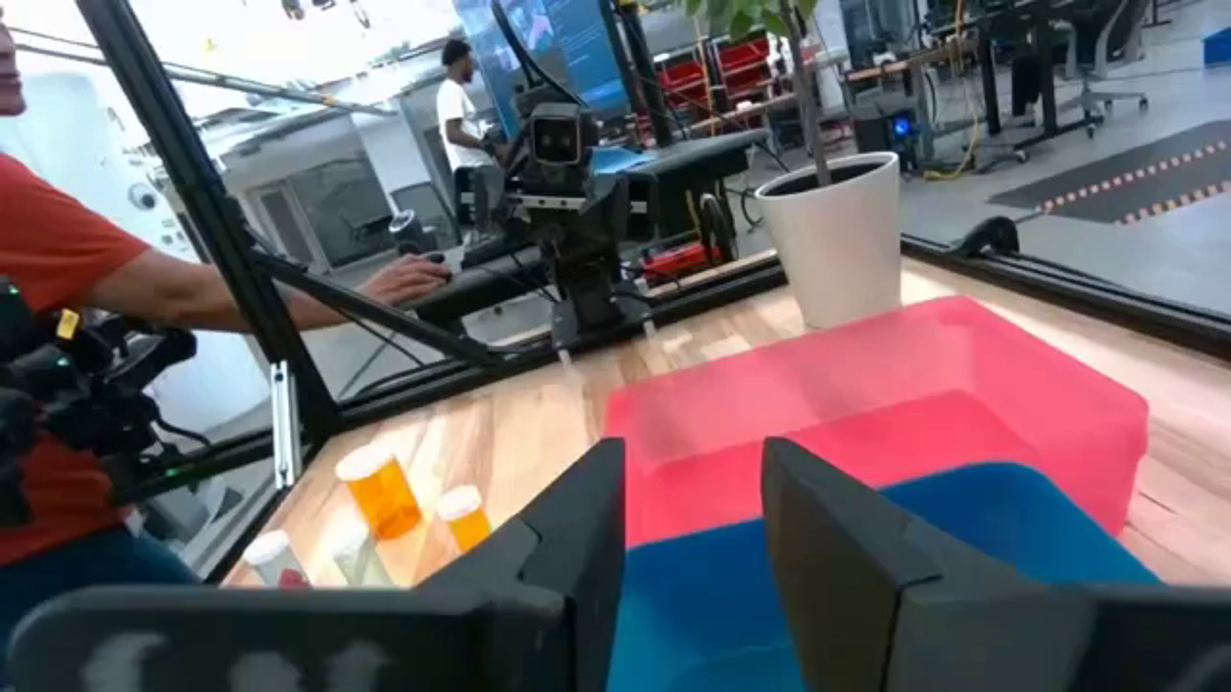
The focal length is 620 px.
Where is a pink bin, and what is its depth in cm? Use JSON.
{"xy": [916, 393], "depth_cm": 46.5}
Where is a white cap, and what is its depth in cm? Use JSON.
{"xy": [272, 544], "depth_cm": 42.9}
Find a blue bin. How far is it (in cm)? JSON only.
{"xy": [703, 637], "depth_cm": 30.0}
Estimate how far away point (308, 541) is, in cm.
57.2
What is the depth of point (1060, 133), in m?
4.38
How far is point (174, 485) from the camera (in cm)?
83.1
